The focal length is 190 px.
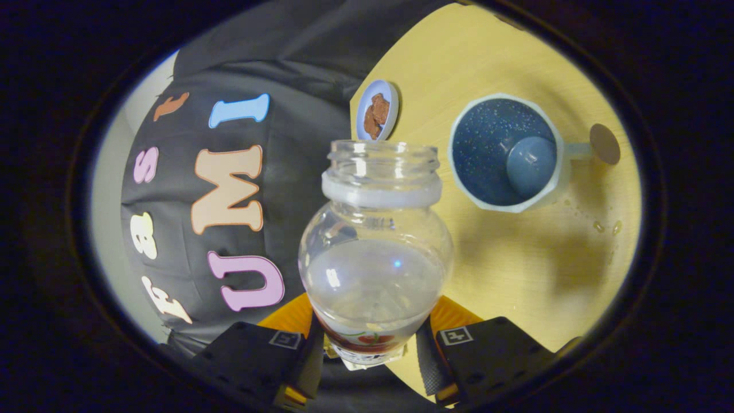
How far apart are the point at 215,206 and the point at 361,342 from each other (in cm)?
72.1

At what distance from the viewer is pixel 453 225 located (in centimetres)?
25.4

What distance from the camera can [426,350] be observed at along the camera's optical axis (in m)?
0.062

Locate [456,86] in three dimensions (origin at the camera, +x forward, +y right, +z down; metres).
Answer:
(0.198, 0.130, -0.223)

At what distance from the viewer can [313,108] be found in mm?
641

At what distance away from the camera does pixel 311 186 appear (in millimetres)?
657

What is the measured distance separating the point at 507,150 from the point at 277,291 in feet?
2.619

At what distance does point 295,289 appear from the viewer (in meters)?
0.629

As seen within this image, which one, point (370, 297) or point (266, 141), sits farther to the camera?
point (266, 141)

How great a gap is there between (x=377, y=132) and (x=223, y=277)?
2.535ft

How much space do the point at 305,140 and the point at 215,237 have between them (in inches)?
21.47

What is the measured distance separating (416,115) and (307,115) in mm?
539

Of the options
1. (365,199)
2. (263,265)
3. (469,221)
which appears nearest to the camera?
(365,199)

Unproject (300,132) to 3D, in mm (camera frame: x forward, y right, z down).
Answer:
(635, -275, -367)

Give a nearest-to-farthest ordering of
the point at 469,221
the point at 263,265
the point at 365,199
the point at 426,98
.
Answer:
the point at 365,199 → the point at 469,221 → the point at 426,98 → the point at 263,265

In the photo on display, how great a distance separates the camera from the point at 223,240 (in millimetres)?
524

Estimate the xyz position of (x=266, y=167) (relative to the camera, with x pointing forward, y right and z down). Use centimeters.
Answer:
(59.4, -38.1, -19.4)

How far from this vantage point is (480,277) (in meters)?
0.208

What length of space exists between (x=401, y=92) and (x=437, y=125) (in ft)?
0.518

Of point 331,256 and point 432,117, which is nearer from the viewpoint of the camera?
point 331,256

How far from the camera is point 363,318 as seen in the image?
6.6 cm

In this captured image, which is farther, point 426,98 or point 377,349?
point 426,98

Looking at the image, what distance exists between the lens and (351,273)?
6.5cm
